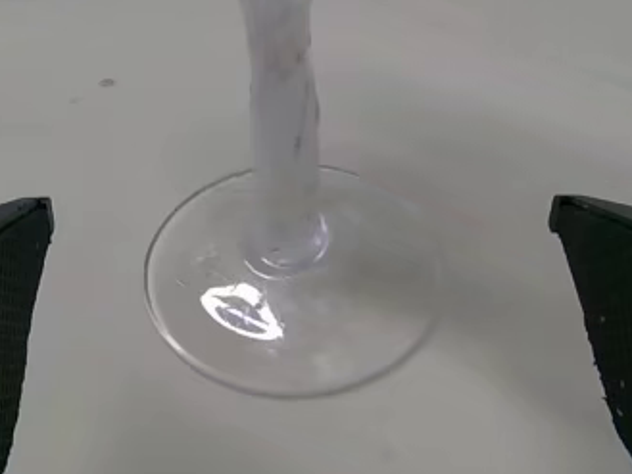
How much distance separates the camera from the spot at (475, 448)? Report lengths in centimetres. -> The spot at (475, 448) has a depth from the camera of 16.3 cm.
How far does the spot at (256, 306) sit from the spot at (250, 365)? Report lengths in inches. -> A straight line from the spot at (250, 365) to the spot at (256, 306) would be 0.6 in long.
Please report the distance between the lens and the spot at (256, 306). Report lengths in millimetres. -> Seen from the camera, the spot at (256, 306) lies at a depth of 185 mm.
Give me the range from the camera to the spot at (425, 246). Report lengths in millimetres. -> The spot at (425, 246) appears at a camera distance of 197 mm.
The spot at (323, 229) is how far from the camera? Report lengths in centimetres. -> The z-distance from the camera to the spot at (323, 229) is 19.8 cm.
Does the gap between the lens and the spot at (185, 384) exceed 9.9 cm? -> Yes.
